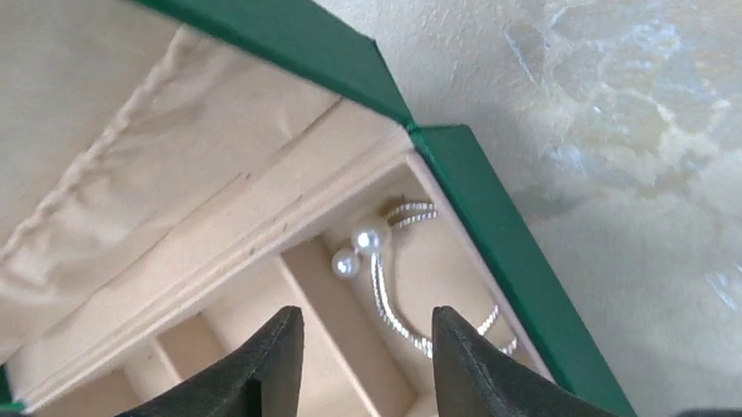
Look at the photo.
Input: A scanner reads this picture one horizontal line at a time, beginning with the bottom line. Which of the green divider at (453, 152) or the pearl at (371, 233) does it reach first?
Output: The pearl
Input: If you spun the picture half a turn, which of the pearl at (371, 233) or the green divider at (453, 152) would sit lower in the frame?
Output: The green divider
